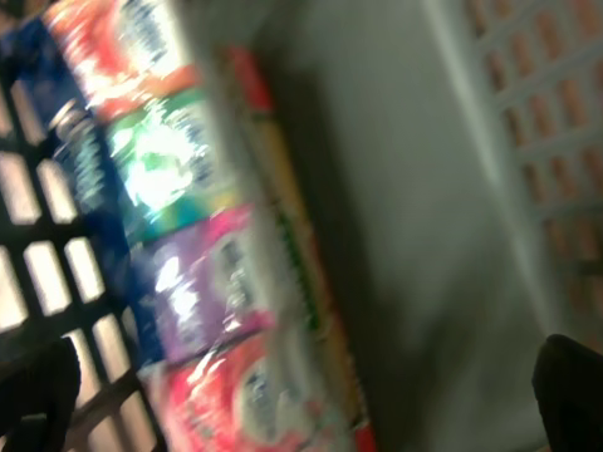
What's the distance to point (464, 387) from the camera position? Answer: Looking through the camera, point (464, 387) is about 26.9 centimeters away.
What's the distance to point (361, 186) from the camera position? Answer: Looking through the camera, point (361, 186) is about 27.1 centimeters away.
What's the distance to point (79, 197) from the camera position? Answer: Looking through the camera, point (79, 197) is about 19.5 centimeters away.
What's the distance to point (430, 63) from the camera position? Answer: Looking through the camera, point (430, 63) is about 26.9 centimeters away.
